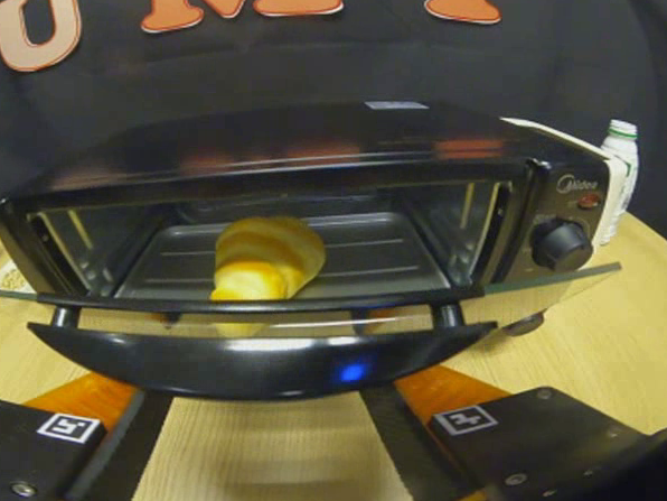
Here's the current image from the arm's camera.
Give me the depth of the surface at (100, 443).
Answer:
approximately 1.8 in
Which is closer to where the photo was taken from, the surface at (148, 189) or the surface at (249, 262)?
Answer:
the surface at (148, 189)
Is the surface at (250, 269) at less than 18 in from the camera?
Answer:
yes
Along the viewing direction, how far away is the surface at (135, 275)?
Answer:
approximately 8.9 in
